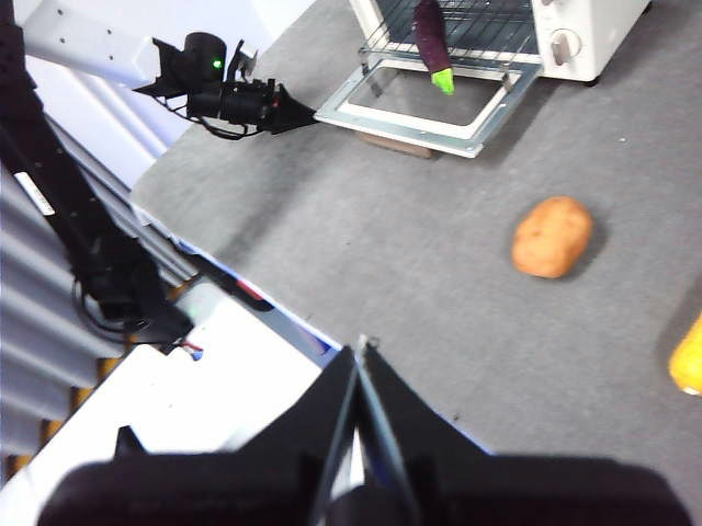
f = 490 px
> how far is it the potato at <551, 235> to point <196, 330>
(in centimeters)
44.8 centimeters
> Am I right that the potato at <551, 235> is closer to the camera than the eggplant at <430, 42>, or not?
yes
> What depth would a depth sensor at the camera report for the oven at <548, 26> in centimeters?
55.7 centimeters
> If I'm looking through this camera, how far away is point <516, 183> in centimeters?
58.2 centimeters
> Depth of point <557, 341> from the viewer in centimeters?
46.2 centimeters
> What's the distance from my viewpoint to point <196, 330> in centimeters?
64.7 centimeters
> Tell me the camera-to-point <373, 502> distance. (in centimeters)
7.0 centimeters
